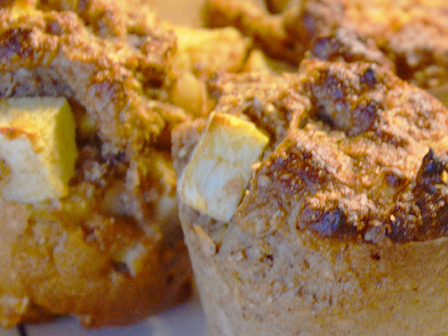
Prompt: depth from camera for the baked muffin top near 358,153
A) 7 in
B) 12 in
Response: B

Prompt: Find the distance between the muffin near 342,244 and the camera.
A) 12 in
B) 6 in
Response: A

Prompt: Find the distance between the white apple piece near 29,144 and the camera.
A) 13 in
B) 7 in
Response: A

Prompt: Can you tell how far the spot at 397,198 is from the camera?
A) 12 in
B) 20 in
Response: A

Prompt: Find the depth of the spot at 40,323.
A) 14 in
B) 26 in
Response: A

